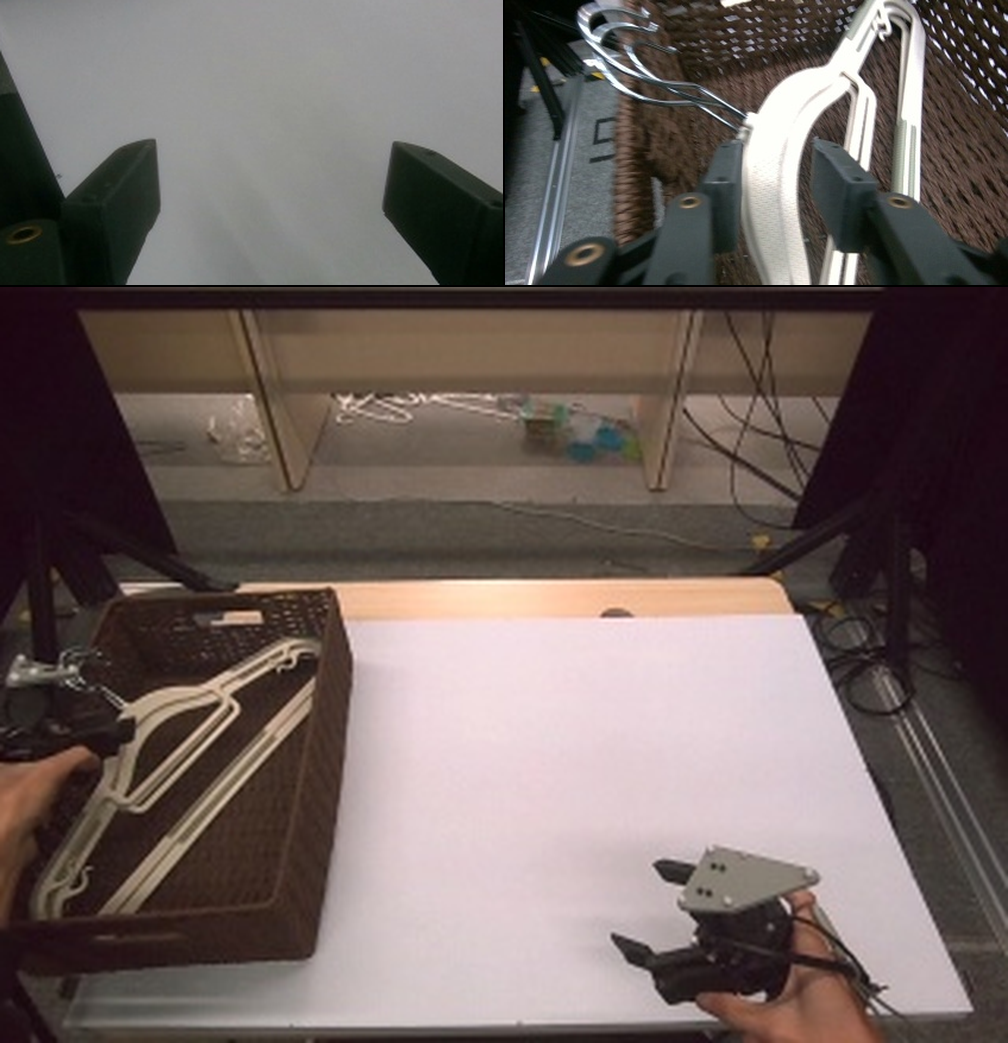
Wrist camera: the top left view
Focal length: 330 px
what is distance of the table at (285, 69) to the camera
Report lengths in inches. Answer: About 10.1 in.
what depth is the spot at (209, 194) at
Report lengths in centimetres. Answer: 19.5 cm or so.
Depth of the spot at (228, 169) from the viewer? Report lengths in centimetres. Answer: About 20.5 cm.
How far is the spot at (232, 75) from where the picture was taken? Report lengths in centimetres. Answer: Depth: 24.8 cm.
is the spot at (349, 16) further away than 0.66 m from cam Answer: No.
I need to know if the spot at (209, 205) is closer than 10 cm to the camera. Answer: No.
